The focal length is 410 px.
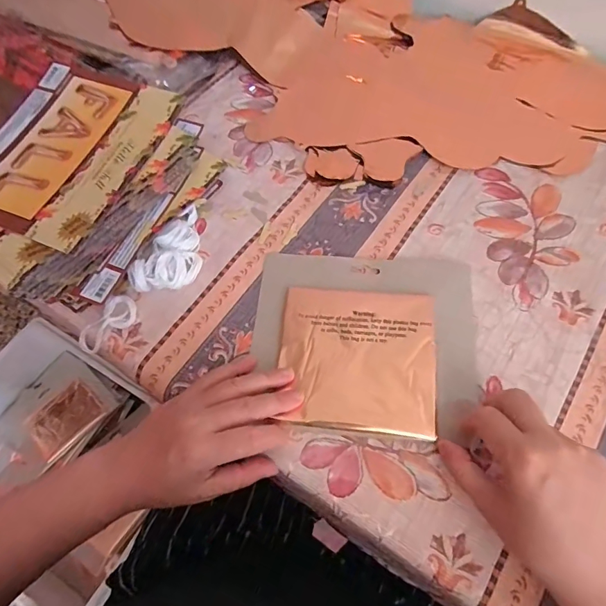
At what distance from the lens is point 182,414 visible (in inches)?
11.65

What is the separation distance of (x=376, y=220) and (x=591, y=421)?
0.26m

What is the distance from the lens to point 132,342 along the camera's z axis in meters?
0.37

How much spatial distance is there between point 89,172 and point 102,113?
74 mm

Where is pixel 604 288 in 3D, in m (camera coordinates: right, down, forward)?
(0.279, -0.014, 0.378)

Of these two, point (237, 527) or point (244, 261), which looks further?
point (237, 527)

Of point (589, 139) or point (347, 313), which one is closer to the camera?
point (347, 313)

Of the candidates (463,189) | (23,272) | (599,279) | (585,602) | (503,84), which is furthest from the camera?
(503,84)

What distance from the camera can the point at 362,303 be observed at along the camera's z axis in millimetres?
372

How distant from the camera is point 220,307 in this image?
0.38 m

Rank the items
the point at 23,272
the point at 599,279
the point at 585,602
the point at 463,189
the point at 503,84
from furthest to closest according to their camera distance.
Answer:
the point at 503,84
the point at 463,189
the point at 599,279
the point at 23,272
the point at 585,602

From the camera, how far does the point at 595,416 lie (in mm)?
331

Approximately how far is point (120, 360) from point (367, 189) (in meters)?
0.30

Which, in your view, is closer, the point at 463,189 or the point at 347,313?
the point at 347,313

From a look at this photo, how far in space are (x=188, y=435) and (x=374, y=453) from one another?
0.469 ft

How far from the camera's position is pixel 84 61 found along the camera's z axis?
0.46m

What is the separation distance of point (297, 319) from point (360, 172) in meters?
0.19

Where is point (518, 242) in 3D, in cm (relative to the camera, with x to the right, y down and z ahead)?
(21.4, -6.0, 40.5)

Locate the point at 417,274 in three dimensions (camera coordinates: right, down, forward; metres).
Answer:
(0.108, -0.027, 0.387)

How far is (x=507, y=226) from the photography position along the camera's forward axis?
0.41 metres

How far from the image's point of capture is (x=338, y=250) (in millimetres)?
404

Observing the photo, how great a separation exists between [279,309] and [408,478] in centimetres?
17.5

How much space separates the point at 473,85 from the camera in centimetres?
49.2
